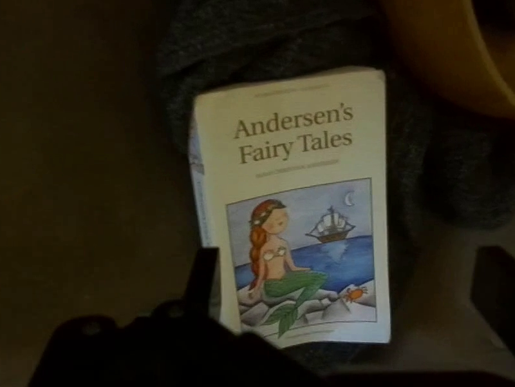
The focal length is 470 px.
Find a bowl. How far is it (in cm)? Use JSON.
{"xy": [436, 45], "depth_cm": 30.0}
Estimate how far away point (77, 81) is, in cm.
28.1
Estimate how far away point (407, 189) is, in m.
0.344
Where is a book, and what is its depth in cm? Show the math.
Location: (297, 155)
Edges: (199, 226), (388, 216)
Size in the image = sqrt((388 - 199)^2 + (226 - 216)^2) = 189 px
True size: about 13.3 cm
Distance from the camera = focal length * true size / size in the image = 470 * 13.3 / 189 = 33.1 cm
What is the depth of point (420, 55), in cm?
31.7
